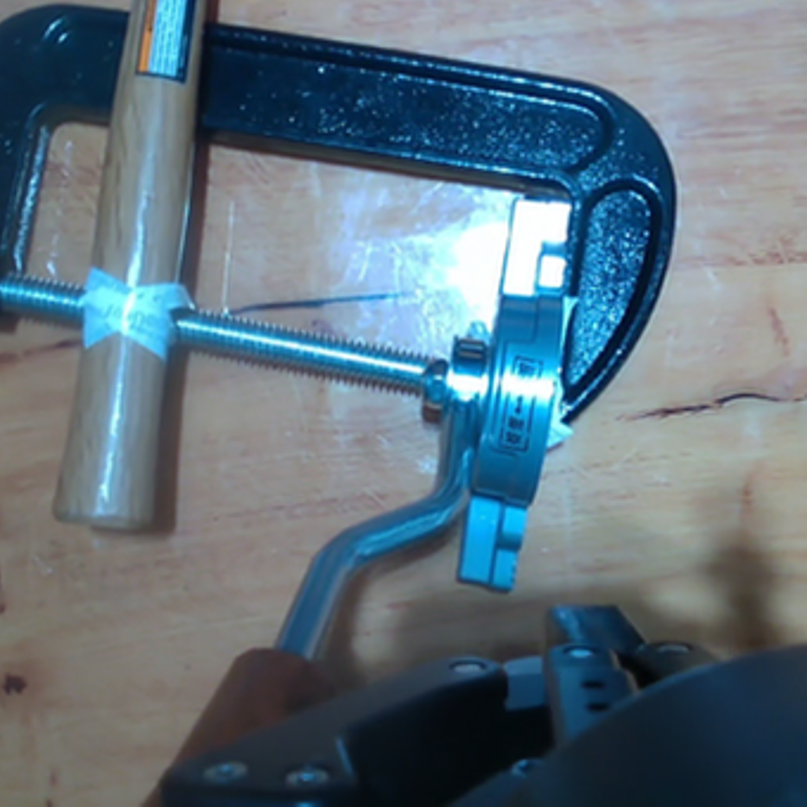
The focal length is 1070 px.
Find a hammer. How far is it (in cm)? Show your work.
Location: (107, 485)
Endpoints: (96, 231), (183, 243)
Size in the image = sqrt((183 - 96)**2 + (243 - 231)**2) = 88 px
True size ~ 3.2 cm
Distance from the camera = focal length * true size / size in the image = 1070 * 3.2 / 88 = 38.9 cm
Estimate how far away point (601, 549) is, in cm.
43.4
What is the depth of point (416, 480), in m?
0.440
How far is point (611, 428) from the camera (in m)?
0.435
